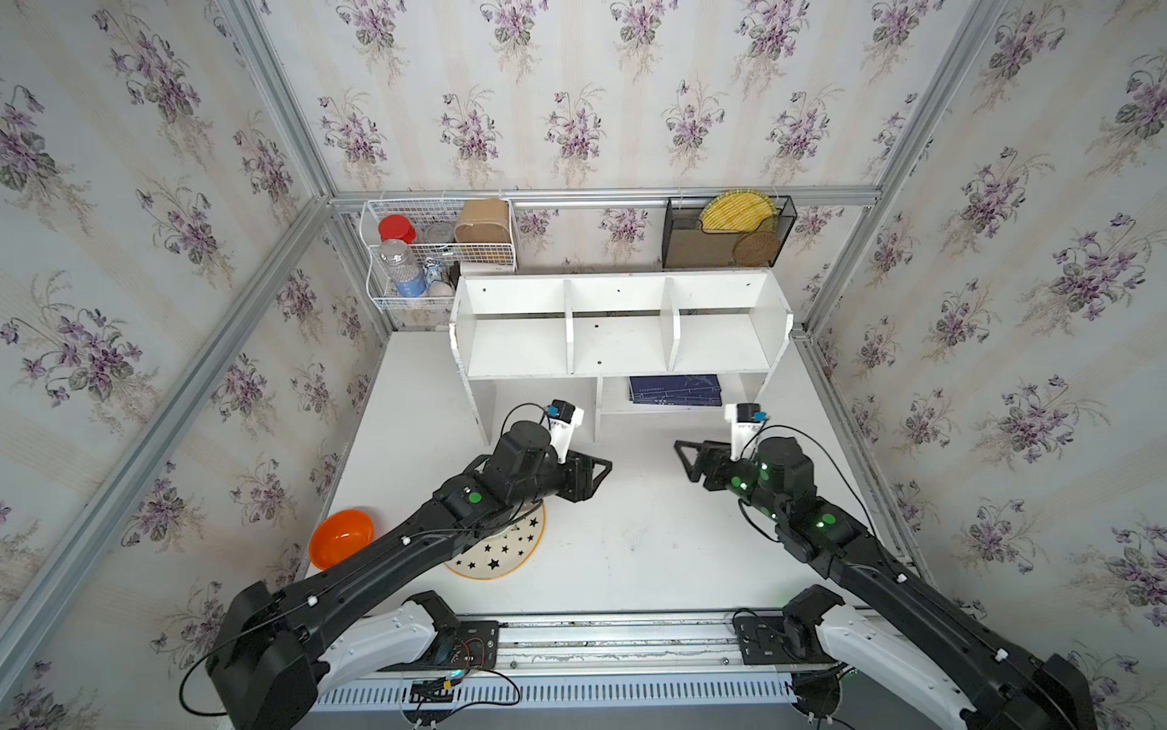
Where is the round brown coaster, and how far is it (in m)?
(757, 248), 0.989 m
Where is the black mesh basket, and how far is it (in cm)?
(687, 246), 97.4 cm
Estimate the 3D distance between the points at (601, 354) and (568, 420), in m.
0.21
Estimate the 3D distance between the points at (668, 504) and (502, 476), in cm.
45.6
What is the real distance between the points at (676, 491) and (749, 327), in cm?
36.6
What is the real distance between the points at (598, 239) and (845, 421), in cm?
74.5
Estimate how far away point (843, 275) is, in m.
1.12
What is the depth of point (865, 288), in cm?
107.4
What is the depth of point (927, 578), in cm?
86.4
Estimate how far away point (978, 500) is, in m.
0.79
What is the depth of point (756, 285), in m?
0.84
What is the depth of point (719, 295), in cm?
85.8
